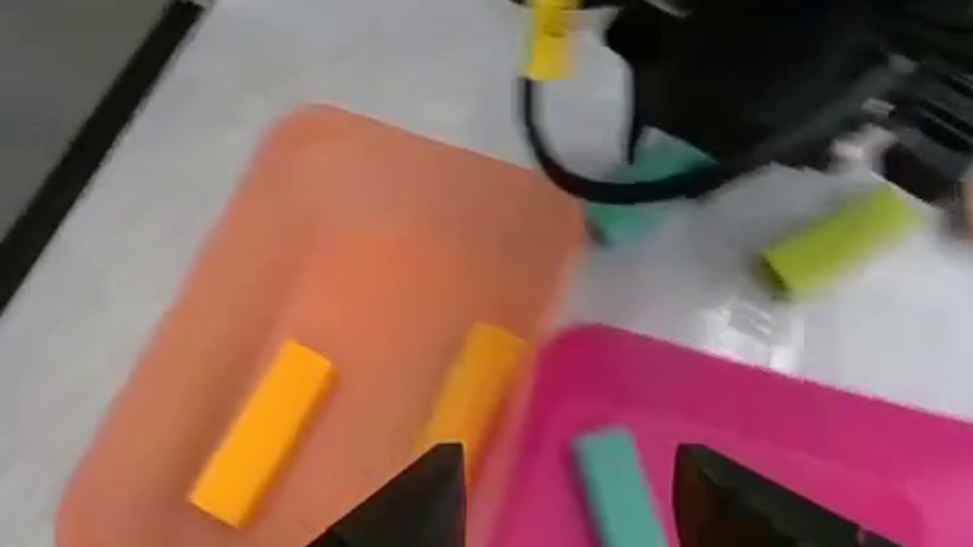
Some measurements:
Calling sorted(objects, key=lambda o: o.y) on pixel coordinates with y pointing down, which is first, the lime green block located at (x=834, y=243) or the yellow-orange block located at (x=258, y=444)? the lime green block
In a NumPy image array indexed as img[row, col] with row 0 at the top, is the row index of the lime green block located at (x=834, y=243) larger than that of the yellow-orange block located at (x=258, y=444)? no
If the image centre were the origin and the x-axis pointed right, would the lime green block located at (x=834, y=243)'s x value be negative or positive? positive
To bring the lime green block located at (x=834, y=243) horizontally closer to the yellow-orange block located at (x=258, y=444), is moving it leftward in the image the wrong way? no
